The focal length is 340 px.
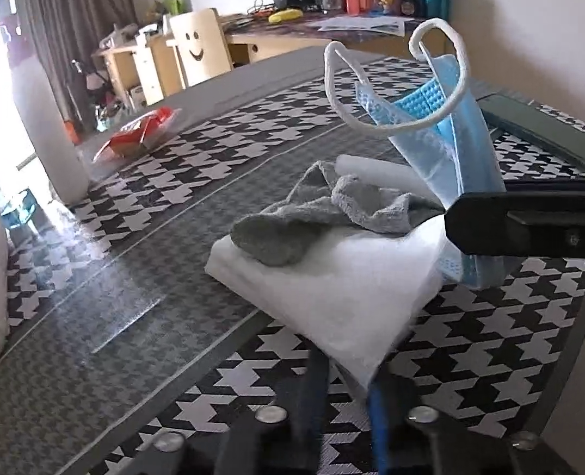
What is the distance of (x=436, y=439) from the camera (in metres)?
0.06

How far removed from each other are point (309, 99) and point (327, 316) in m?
0.28

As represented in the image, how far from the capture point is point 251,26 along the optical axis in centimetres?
90.3

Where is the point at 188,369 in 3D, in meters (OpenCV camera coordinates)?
(-0.049, 0.058, 0.139)

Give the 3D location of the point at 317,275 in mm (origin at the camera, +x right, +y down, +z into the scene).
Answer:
(10, 15, 135)

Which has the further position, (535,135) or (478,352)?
(535,135)

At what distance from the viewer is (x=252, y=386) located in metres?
0.13

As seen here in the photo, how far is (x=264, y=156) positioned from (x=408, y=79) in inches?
9.57

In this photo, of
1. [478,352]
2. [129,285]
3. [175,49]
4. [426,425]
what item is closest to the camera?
[426,425]

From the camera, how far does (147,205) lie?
240mm

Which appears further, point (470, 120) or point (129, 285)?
point (129, 285)

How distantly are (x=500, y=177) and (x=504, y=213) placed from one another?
0.070ft

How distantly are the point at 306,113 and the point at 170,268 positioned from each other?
0.667ft

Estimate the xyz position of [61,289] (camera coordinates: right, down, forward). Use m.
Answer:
(-0.162, 0.032, 0.191)

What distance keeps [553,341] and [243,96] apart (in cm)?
38.7

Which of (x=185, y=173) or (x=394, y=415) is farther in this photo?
(x=185, y=173)

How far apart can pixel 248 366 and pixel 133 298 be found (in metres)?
0.09

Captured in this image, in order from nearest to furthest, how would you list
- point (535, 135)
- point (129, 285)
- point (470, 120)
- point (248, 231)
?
point (470, 120) → point (248, 231) → point (129, 285) → point (535, 135)

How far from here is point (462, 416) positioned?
4.08 inches

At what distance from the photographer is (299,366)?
133 millimetres

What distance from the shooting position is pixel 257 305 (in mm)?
151

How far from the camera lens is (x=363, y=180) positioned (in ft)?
0.51

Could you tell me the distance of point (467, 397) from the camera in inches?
4.27
